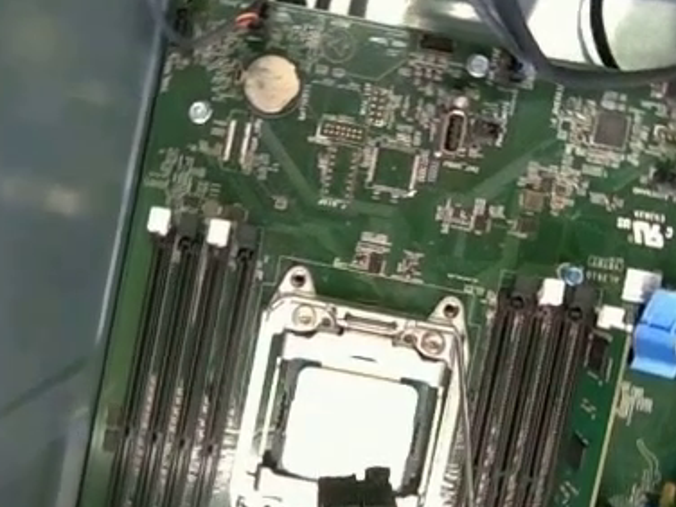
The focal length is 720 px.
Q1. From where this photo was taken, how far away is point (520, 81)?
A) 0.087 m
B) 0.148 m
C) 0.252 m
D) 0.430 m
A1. C) 0.252 m

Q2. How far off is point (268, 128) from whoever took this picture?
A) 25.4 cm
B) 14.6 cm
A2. A) 25.4 cm

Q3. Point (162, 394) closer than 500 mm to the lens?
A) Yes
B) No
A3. A) Yes

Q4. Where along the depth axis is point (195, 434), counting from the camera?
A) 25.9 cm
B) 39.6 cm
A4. A) 25.9 cm

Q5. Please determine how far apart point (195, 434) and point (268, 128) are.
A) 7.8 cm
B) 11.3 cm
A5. B) 11.3 cm

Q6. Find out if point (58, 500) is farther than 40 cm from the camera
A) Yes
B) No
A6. B) No

